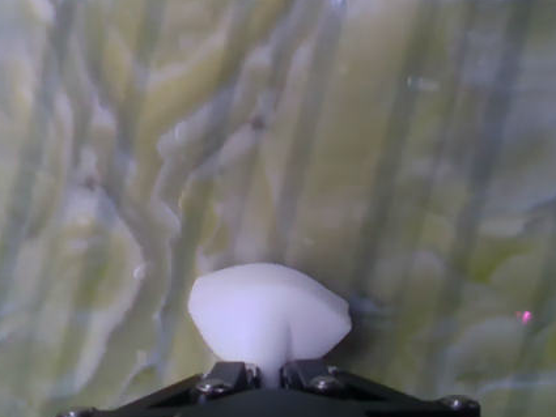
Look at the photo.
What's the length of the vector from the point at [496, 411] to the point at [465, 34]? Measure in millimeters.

Roughly 167 millimeters

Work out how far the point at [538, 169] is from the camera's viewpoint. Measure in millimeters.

Roughly 260 millimeters

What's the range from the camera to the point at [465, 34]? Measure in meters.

Roughly 0.26 meters

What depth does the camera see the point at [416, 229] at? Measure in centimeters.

Roughly 26 centimeters

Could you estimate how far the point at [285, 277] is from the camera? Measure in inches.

Roughly 8 inches

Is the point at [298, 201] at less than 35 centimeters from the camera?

Yes

